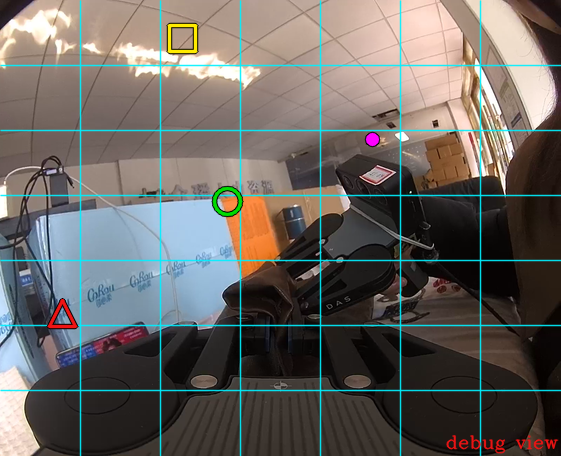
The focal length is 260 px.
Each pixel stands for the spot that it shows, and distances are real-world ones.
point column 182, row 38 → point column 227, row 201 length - 1899 millimeters.
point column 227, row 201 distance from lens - 730 millimeters.
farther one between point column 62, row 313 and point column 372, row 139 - Point column 372, row 139.
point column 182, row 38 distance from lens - 1568 millimeters.
